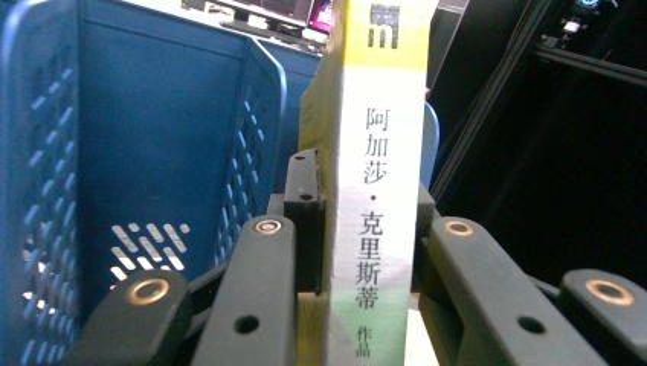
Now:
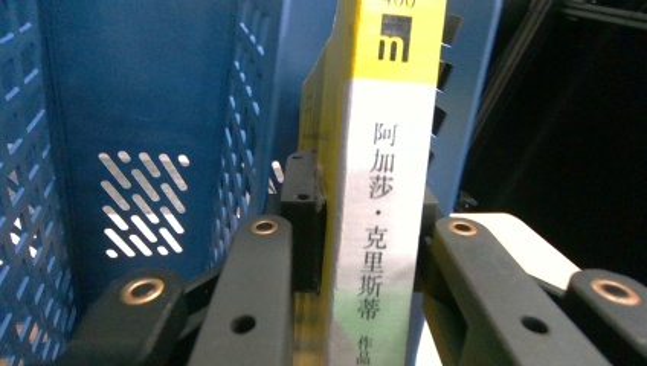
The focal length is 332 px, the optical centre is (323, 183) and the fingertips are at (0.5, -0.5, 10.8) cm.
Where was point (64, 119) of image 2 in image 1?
[87, 201]
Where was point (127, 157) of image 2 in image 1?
[136, 228]
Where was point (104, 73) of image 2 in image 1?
[123, 163]
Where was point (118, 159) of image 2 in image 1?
[128, 229]
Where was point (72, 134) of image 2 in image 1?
[92, 213]
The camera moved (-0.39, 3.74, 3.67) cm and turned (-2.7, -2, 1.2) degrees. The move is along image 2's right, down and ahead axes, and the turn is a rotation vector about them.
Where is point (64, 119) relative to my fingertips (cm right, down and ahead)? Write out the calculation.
Match in image 1: (87, 201)
Lens distortion: small
Corrected for the turn = (87, 201) rotated by (2.7, 2, -1.2) degrees = (105, 190)
Parallax in y = 190 − 119 = 71 px
Pixels from centre = 190 − 183 = 7 px
Depth = (focal length × move down − pixels from centre × move ahead) / parallax = (332 × 3.74 − 7 × 3.67) / 71 = (1241.68 − 25.69) / 71 = 1215.99 / 71 = 17.1 cm
Right of the camera = (x − centre x) × depth / focal length = (64 − 323) × 17.1 / 332 = -13.3 cm
Down from the camera = (y − centre y) × depth / focal length = (119 − 183) × 17.1 / 332 = -3.3 cm
From the fingertips = (right, down, depth) − fingertips = (-13.3, -3.3, 17.1) − (0.5, -0.5, 10.8) = (-13.8, -2.8, 6.3) cm
Between the fingers? no
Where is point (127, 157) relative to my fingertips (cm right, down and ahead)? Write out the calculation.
Match in image 1: (136, 228)
Lens distortion: small
Corrected for the turn = (136, 228) rotated by (2.7, 2, -1.2) degrees = (153, 215)
Parallax in y = 215 − 157 = 58 px
Pixels from centre = 215 − 183 = 32 px
Depth = (focal length × move down − pixels from centre × move ahead) / parallax = (332 × 3.74 − 32 × 3.67) / 58 = (1241.68 − 117.44) / 58 = 1124.24 / 58 = 19.4 cm
Right of the camera = (x − centre x) × depth / focal length = (127 − 323) × 19.4 / 332 = -11.5 cm
Down from the camera = (y − centre y) × depth / focal length = (157 − 183) × 19.4 / 332 = -1.5 cm
From the fingertips = (right, down, depth) − fingertips = (-11.5, -1.5, 19.4) − (0.5, -0.5, 10.8) = (-12.0, -1.0, 8.6) cm
Between the fingers? no
